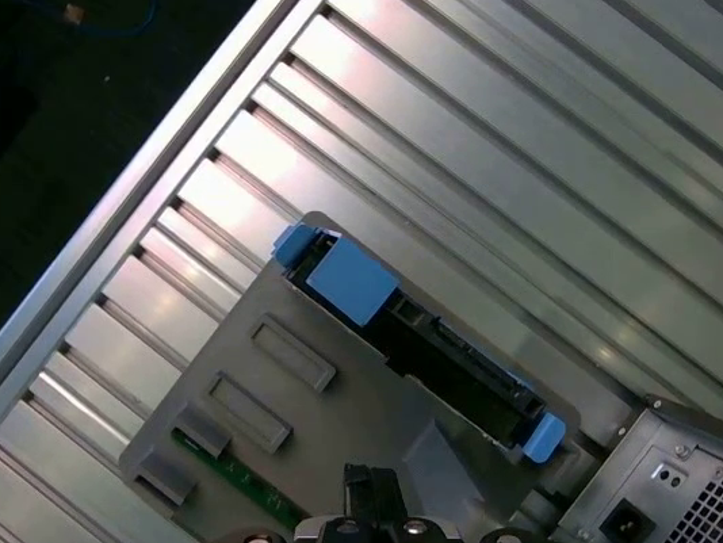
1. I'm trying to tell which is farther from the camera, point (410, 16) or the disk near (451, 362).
point (410, 16)
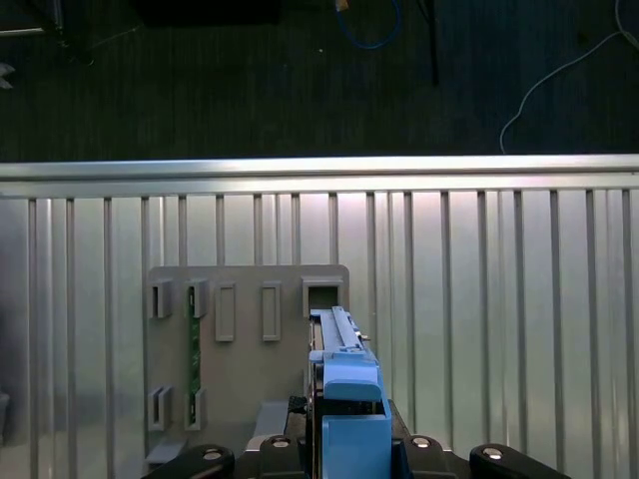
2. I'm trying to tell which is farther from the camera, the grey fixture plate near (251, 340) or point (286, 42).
point (286, 42)
